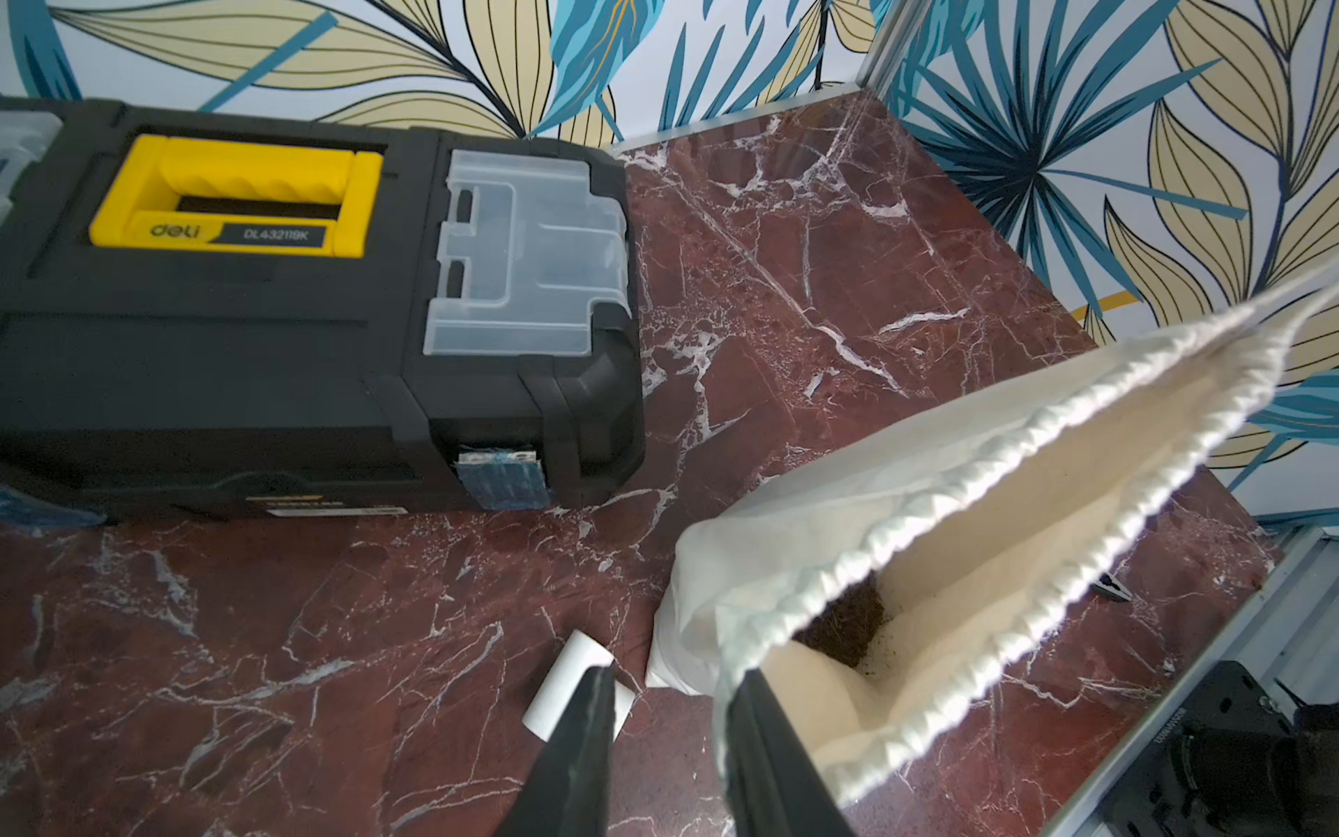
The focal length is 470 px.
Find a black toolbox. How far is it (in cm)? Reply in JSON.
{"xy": [291, 325], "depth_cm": 22.1}
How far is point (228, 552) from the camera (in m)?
0.338
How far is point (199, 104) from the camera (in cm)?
36.7
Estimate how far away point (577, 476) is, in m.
0.278
